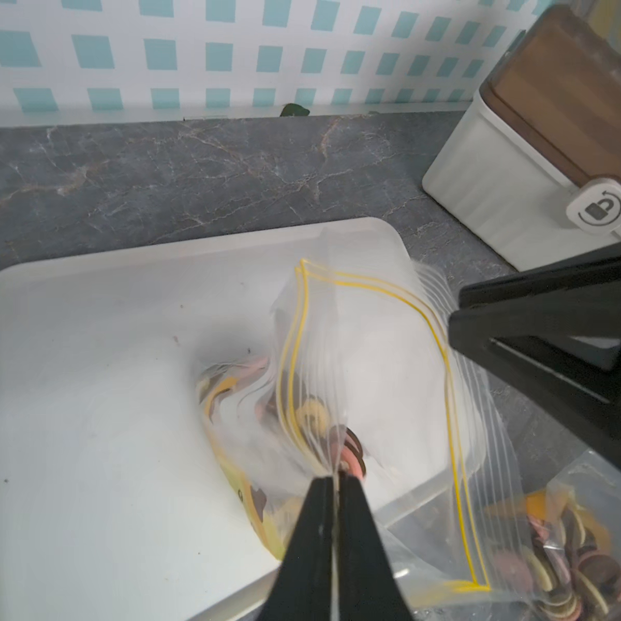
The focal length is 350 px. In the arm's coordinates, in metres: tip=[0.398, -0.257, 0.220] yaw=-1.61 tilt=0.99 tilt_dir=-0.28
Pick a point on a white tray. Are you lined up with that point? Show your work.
White tray: pixel (115, 531)
Where the gripper would land, going straight down: (242, 496)
Offset right in the picture ~ -0.080 m
Offset up in the picture ~ -0.020 m
Picture right, in the arm's axes = (cos(yaw), sin(yaw)) = (cos(-1.61), sin(-1.61)) = (-0.039, -0.999)
Picture up, in the arm's axes = (-sin(yaw), cos(yaw)) = (0.999, -0.039)
Move = offset right * picture right + offset up * picture up = -0.080 * (-0.039, -0.999) + (-0.020) * (0.999, -0.039) = (-0.017, 0.081) m
Target = tip + move = (0.398, -0.257) + (-0.017, 0.081) = (0.381, -0.176) m
Length of the move = sqrt((-0.017)**2 + 0.081**2) = 0.083 m
Lined up (within 0.02 m)? 0.083 >= 0.02, so no
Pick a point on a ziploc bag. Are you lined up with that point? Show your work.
Ziploc bag: pixel (387, 408)
Where the gripper would land, going straight down: (242, 496)
Offset right in the picture ~ 0.128 m
Offset up in the picture ~ 0.069 m
Picture right, in the arm's axes = (cos(yaw), sin(yaw)) = (cos(-1.61), sin(-1.61)) = (-0.039, -0.999)
Picture up, in the arm's axes = (-sin(yaw), cos(yaw)) = (0.999, -0.039)
Move = offset right * picture right + offset up * picture up = 0.128 * (-0.039, -0.999) + 0.069 * (0.999, -0.039) = (0.064, -0.131) m
Target = tip + move = (0.398, -0.257) + (0.064, -0.131) = (0.462, -0.388) m
Length of the move = sqrt(0.064**2 + (-0.131)**2) = 0.146 m
Lined up (within 0.02 m)? 0.146 >= 0.02, so no
